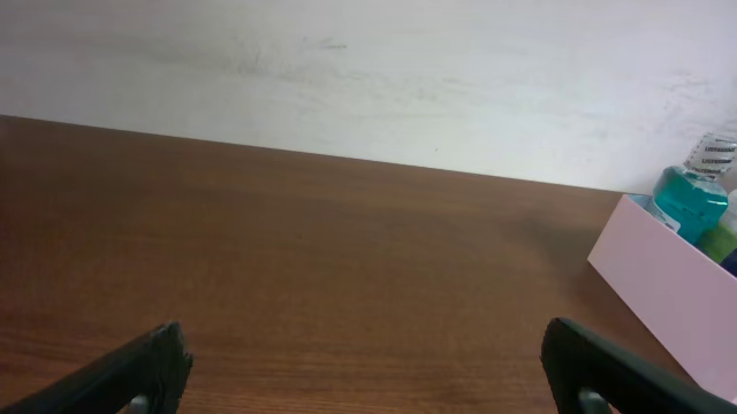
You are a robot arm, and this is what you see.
Q1. Would the mouthwash bottle at (686, 205) remain out ahead of the end effector after it moves 53 cm forward? True or false?
A1. false

Q2. How far must I translate sideways so my jaws align with the mouthwash bottle at (686, 205)? Tell me briefly.
A2. Approximately 29.9 cm to the right.

